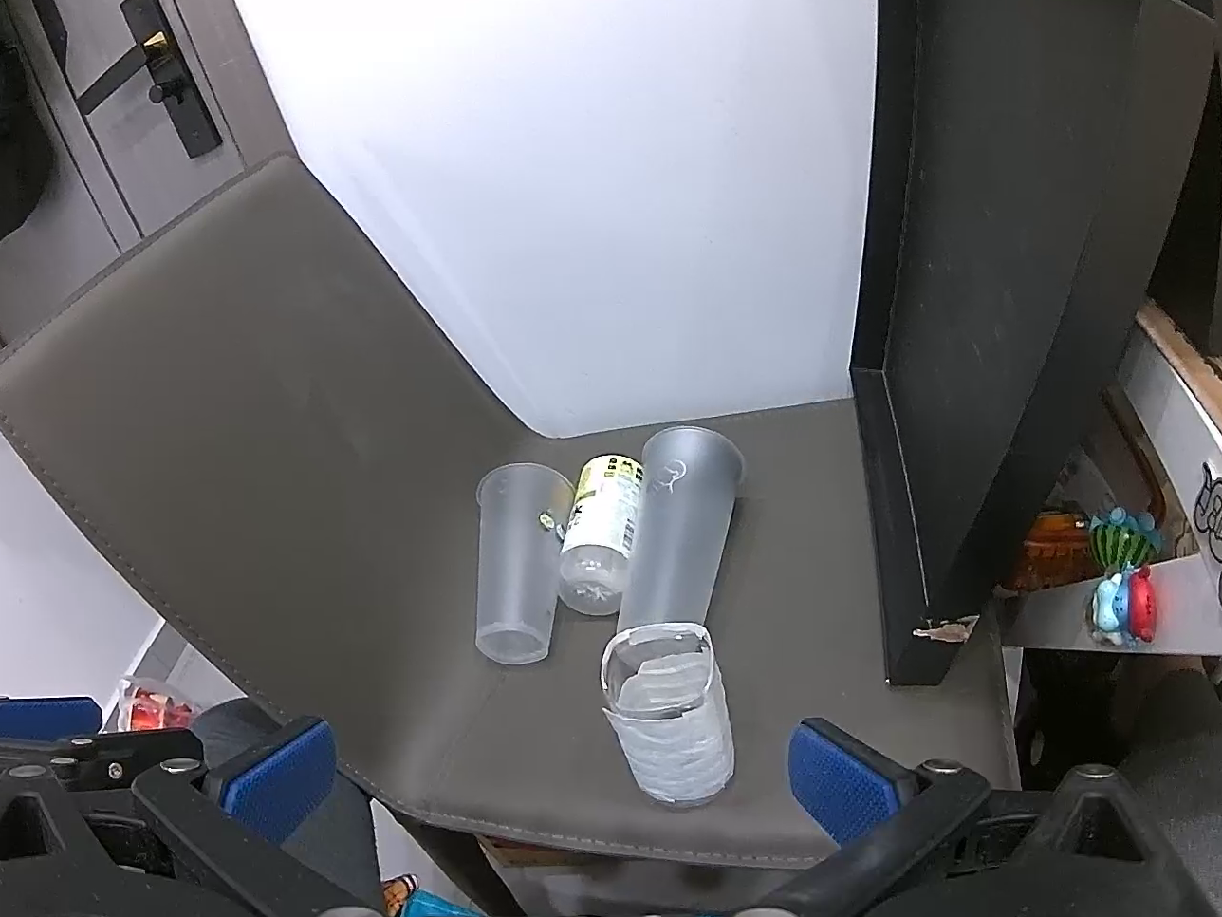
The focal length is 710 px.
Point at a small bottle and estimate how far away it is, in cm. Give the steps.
Position in the image: (599, 533)
Edge pixels: (567, 527), (634, 541)
Size in the image = √((634 - 567)² + (541 - 527)²) = 68 px
Actual size ≈ 5.4 cm
Distance from the camera = focal length · actual size / size in the image = 710 · 5.4 / 68 = 56.4 cm
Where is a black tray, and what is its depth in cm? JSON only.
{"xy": [1005, 304], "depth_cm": 30.6}
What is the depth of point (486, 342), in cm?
70.1
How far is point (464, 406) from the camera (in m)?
0.654
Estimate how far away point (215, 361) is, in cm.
43.2
